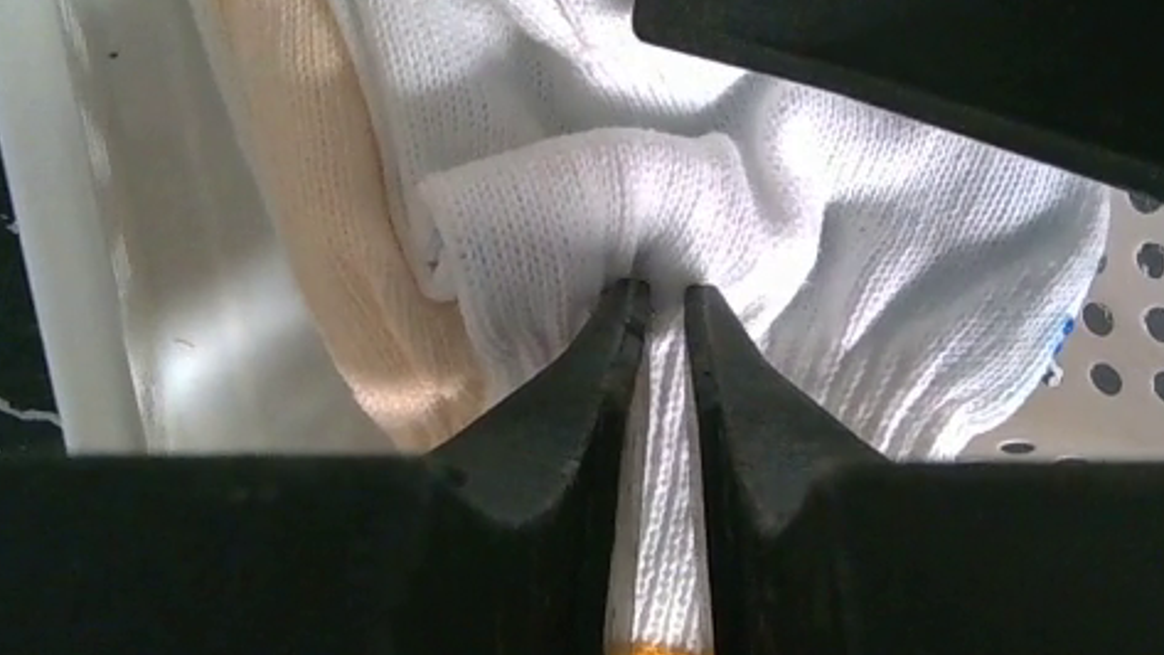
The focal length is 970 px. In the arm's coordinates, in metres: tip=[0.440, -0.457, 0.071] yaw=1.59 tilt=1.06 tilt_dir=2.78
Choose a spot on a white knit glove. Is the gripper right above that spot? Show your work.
White knit glove: pixel (904, 262)
Spot straight below the gripper: (537, 293)
Gap right in the picture ≈ 0.035 m
Gap up in the picture ≈ 0.006 m
Picture right, in the arm's axes = (cos(yaw), sin(yaw)) = (cos(1.59), sin(1.59)) = (-0.019, 1.000)
Picture up, in the arm's axes = (-sin(yaw), cos(yaw)) = (-1.000, -0.019)
Move = gap right × picture right + gap up × picture up = 0.035 × (-0.019, 1.000) + 0.006 × (-1.000, -0.019) = (-0.007, 0.035) m
New position = tip + move = (0.440, -0.457) + (-0.007, 0.035) = (0.433, -0.422) m
Length of the move = √((-0.007)² + 0.035²) = 0.036 m
Lined up (within 0.02 m)? 0.036 ≥ 0.02, so no
